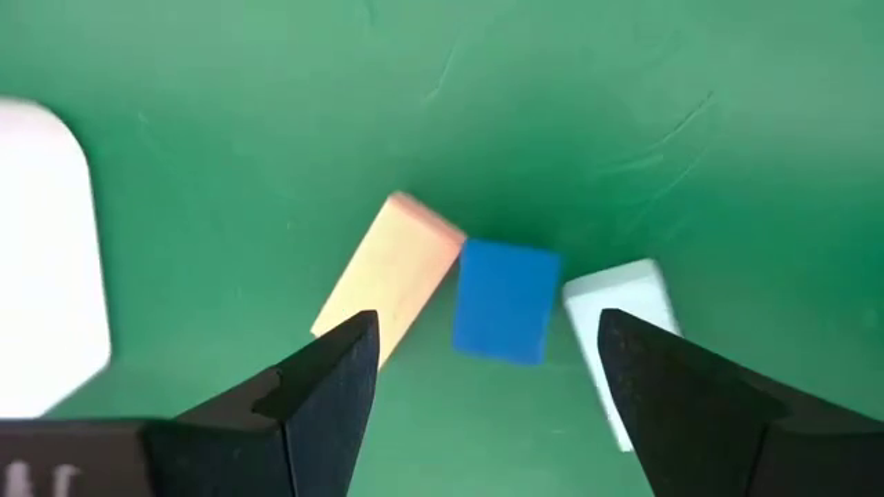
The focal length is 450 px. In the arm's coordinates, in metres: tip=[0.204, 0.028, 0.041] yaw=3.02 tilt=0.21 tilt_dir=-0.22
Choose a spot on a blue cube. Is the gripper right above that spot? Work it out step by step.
Blue cube: pixel (504, 300)
Where the gripper would land: (498, 282)
Error right in the image ≈ 0.003 m
Error up in the image ≈ -0.006 m
Image right, in the arm's axes = (cos(yaw), sin(yaw)) = (cos(3.02), sin(3.02)) = (-0.993, 0.121)
Image up, in the arm's axes = (-sin(yaw), cos(yaw)) = (-0.121, -0.993)
Move = error right * image right + error up * image up = 0.003 * (-0.993, 0.121) + (-0.006) * (-0.121, -0.993) = (-0.002, 0.006) m
New position = tip + move = (0.204, 0.028) + (-0.002, 0.006) = (0.202, 0.034) m
Length of the move = sqrt((-0.002)^2 + 0.006^2) = 0.006 m
Lined up (within 0.02 m)? 0.006 < 0.02, so yes
